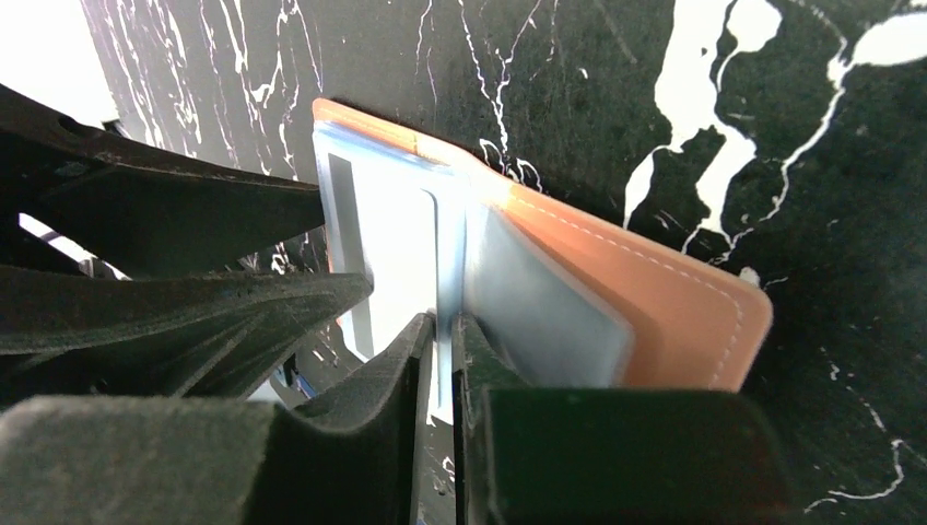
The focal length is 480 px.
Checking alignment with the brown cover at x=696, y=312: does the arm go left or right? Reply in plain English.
My answer: right.
